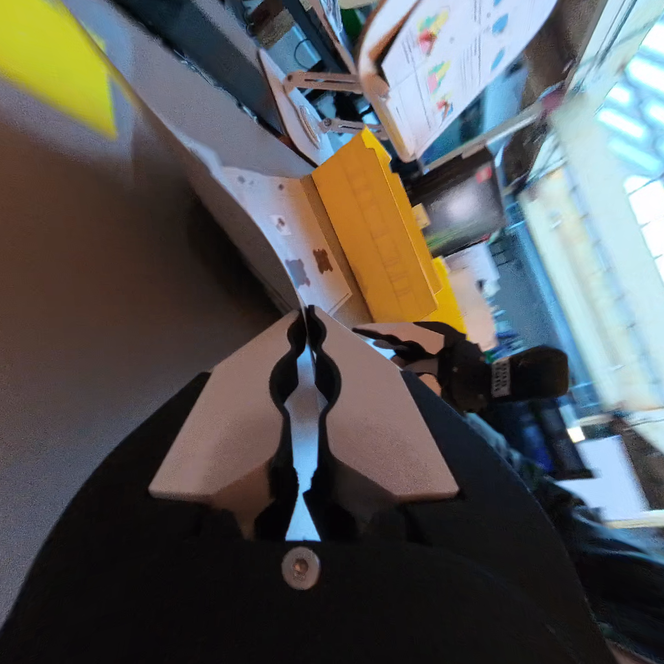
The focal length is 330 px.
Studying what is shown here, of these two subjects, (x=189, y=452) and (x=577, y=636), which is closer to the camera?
(x=577, y=636)

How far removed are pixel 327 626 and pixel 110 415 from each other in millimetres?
143

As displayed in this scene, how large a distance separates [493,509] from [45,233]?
19.8cm

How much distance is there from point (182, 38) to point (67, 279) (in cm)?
30.1

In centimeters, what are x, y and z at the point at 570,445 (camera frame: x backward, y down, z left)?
(-119.4, 40.2, -82.4)

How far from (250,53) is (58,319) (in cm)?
50.5

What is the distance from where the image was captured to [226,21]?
1.397 ft

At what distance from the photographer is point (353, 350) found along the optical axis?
4.12 inches

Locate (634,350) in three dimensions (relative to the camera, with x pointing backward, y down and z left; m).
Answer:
(-5.277, 0.298, -4.522)

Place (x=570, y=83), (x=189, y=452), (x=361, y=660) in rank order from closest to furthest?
1. (x=361, y=660)
2. (x=189, y=452)
3. (x=570, y=83)

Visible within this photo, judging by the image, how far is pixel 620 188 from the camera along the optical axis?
5133mm

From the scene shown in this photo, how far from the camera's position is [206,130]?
0.29 metres

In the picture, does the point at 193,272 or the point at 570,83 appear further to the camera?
the point at 570,83

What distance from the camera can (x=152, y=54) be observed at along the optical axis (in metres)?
0.26

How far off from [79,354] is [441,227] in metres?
0.74

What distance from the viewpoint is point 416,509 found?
2.45 inches

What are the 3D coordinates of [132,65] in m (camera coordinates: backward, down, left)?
(-0.235, -0.194, 0.147)

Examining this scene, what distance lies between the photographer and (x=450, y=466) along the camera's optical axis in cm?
7.0

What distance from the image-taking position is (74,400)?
132 mm

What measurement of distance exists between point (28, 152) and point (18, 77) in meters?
0.04

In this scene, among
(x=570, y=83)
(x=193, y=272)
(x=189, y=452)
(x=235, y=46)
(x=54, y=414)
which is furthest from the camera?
(x=570, y=83)

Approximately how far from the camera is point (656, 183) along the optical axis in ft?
16.34

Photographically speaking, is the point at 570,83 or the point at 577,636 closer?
the point at 577,636
